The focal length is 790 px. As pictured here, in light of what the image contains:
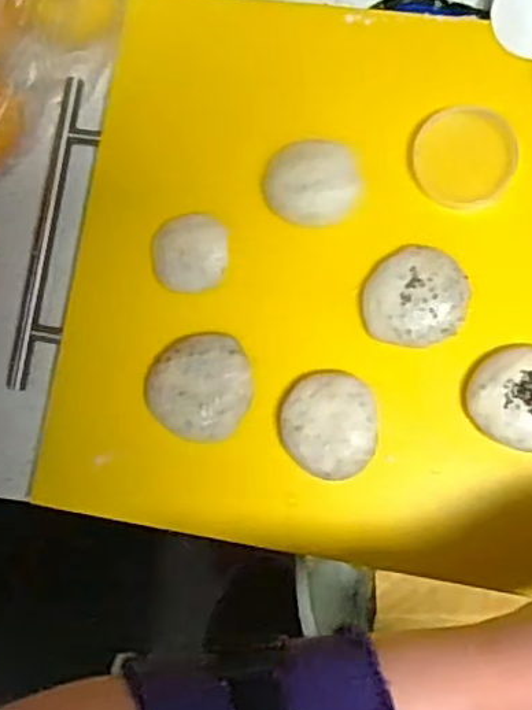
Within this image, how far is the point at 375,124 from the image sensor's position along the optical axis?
0.46 meters

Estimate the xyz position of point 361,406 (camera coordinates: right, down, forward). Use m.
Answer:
(0.053, 0.028, 0.436)

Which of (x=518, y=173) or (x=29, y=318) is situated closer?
(x=518, y=173)

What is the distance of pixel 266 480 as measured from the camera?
46.1 centimetres

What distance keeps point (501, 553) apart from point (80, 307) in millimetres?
284

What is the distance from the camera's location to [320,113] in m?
0.47

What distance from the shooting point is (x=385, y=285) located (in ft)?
1.44

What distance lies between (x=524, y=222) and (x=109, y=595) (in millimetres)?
522

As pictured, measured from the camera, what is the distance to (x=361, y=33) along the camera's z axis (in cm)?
46.4

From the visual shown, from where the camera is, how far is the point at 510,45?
1.472 ft

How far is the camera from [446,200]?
17.63 inches

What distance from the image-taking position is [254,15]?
475 millimetres

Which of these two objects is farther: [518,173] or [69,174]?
[69,174]

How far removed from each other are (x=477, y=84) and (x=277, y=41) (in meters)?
0.12

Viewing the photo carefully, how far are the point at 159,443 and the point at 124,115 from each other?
0.20 metres

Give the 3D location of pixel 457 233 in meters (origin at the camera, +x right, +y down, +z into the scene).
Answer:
(0.111, -0.071, 0.447)

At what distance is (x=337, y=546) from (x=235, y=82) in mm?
282

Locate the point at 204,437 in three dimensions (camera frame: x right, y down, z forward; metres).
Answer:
(-0.034, 0.046, 0.456)

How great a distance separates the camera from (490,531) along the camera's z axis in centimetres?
44.0

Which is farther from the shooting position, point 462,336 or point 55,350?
point 55,350

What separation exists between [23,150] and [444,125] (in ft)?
0.86
